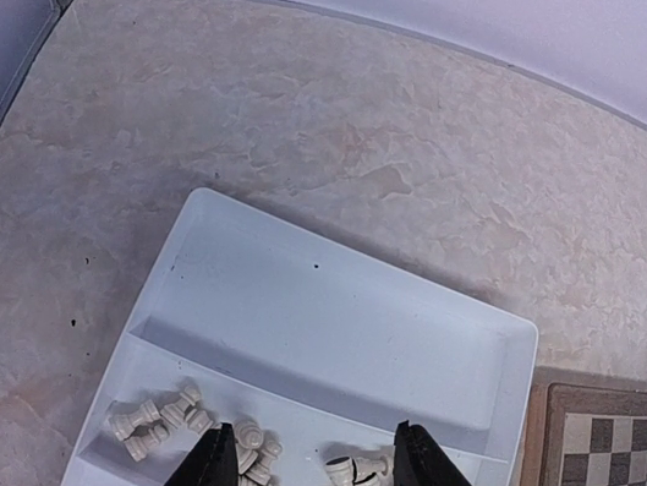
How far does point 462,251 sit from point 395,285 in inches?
3.13

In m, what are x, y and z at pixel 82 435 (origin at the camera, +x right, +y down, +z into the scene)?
(-0.132, 0.107, 0.197)

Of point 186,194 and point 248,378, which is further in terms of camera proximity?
point 186,194

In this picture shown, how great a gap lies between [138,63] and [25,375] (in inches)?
10.66

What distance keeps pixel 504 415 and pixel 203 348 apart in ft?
0.72

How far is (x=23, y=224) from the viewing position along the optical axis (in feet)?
0.86

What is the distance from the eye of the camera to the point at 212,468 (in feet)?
0.24

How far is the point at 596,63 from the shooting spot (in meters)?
0.45

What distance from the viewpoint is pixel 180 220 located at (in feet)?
0.86

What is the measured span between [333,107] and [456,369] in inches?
9.37

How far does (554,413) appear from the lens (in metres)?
0.28

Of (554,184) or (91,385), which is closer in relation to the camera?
(91,385)

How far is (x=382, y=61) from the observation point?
0.40 metres

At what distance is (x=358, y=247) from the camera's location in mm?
320

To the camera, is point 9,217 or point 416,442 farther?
point 9,217

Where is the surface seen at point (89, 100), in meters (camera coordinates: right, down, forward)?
(-0.194, -0.118, 0.310)

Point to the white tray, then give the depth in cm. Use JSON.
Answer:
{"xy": [321, 306], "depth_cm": 29.5}

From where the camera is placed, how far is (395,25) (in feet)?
1.47
